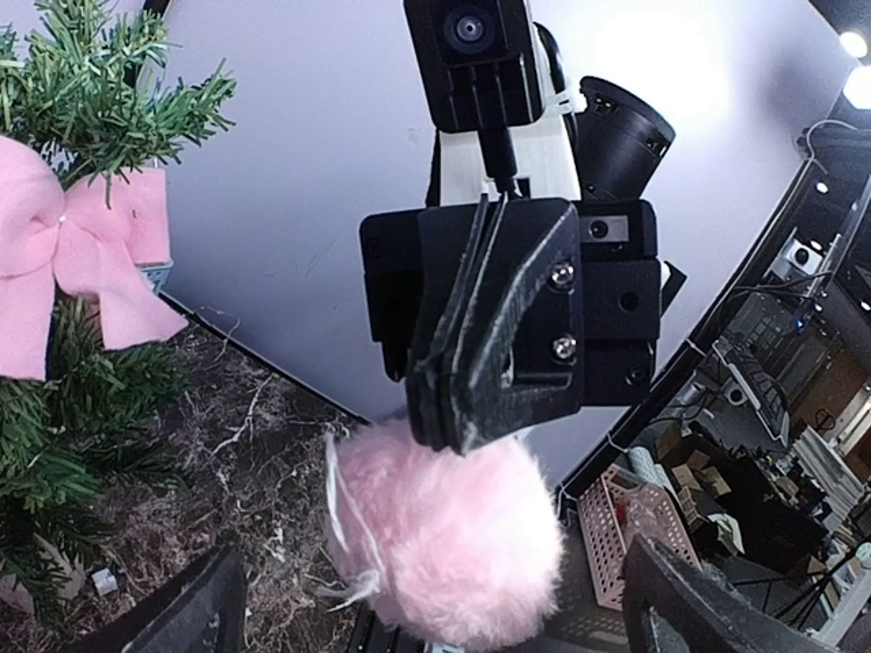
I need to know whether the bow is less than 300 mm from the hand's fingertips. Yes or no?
yes
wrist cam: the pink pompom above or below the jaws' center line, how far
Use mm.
It's 20 mm up.
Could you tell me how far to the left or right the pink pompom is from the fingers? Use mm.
It comes to 5 mm to the right.
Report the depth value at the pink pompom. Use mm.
81 mm, roughly.
